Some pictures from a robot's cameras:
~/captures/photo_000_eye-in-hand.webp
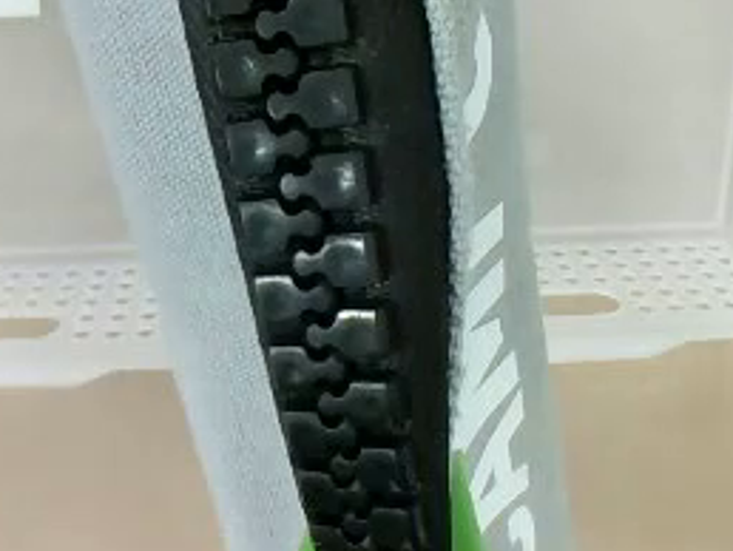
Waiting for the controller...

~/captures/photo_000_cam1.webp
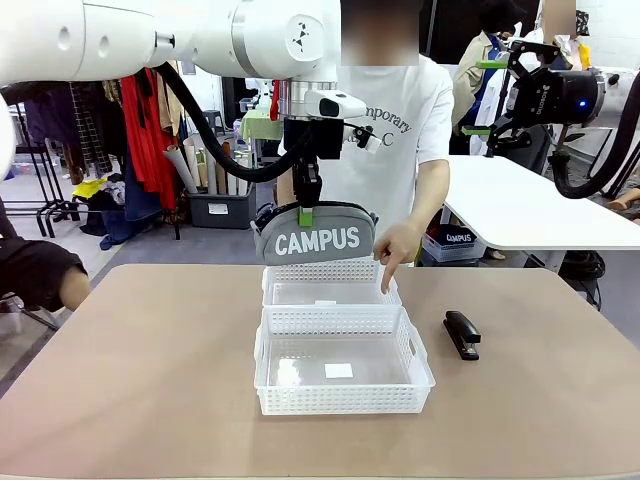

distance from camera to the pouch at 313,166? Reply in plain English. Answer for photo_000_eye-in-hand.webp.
About 93 millimeters.
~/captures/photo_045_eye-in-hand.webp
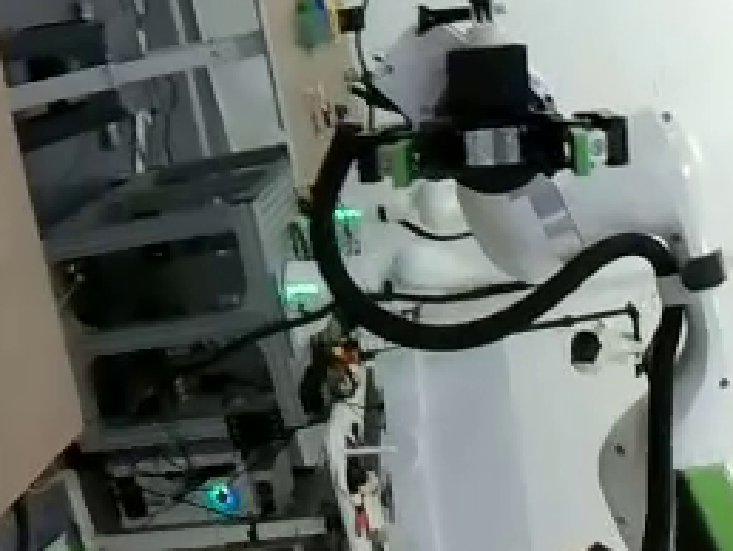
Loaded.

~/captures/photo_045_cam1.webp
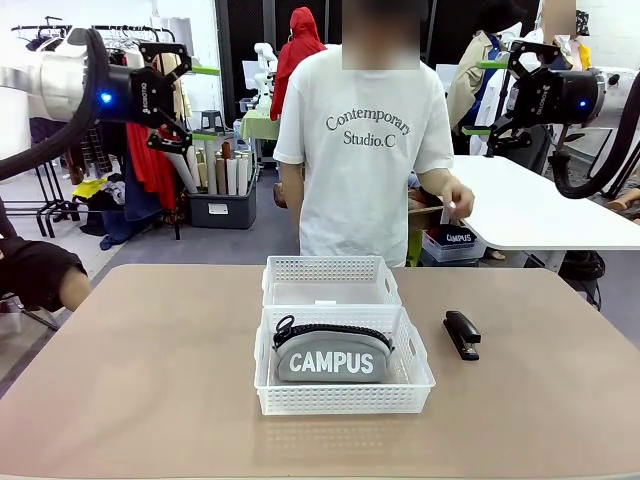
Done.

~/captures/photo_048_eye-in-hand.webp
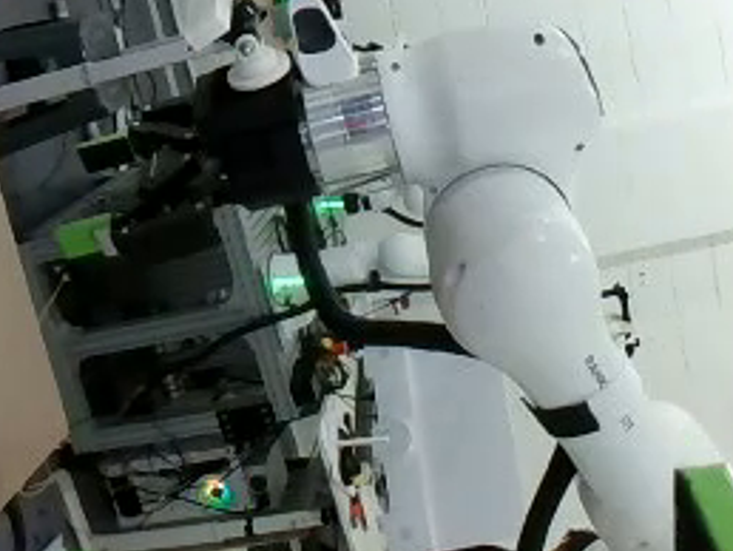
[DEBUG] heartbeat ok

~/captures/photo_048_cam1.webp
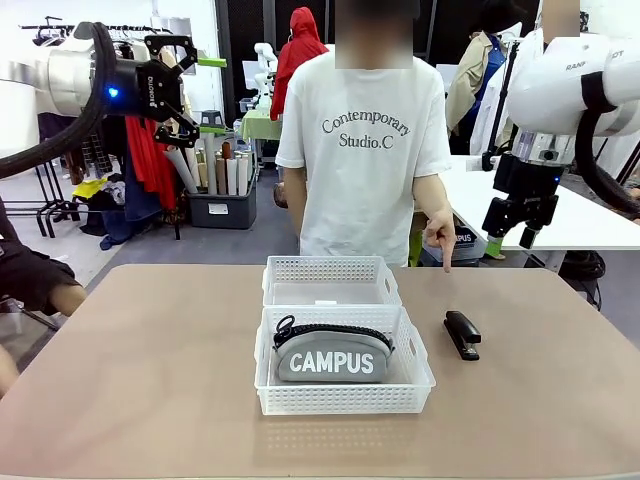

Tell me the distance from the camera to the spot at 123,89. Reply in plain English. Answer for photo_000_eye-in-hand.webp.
The camera is 140 millimeters from the spot at 123,89.
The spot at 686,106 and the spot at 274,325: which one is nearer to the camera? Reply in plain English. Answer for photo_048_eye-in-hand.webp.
The spot at 274,325, I think.
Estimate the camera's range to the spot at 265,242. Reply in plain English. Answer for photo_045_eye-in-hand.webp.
Roughly 2435 millimeters from the viewpoint.
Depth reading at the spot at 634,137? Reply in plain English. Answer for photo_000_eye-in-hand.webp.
Maybe 418 millimeters.
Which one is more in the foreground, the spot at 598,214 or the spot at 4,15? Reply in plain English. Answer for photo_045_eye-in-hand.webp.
The spot at 598,214 is closer.
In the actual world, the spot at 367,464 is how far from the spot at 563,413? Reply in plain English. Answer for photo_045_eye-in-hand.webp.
Roughly 1692 millimeters in a straight line.
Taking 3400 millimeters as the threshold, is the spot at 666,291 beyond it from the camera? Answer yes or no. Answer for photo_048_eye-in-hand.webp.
yes
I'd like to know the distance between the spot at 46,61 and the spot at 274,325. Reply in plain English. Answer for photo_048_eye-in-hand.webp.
My estimate is 907 millimeters.
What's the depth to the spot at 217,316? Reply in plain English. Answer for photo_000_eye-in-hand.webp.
Close to 151 millimeters.
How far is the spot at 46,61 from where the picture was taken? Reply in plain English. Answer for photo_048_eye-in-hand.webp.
About 2548 millimeters from the camera.
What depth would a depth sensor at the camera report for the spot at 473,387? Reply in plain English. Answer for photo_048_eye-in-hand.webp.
It's about 2684 millimeters away.
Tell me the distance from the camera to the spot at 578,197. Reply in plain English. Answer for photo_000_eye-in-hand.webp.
Estimated at 427 millimeters.
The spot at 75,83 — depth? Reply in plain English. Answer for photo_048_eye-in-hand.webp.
That's 2119 millimeters.
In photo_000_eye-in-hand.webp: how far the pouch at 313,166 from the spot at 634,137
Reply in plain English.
They're about 348 millimeters apart.
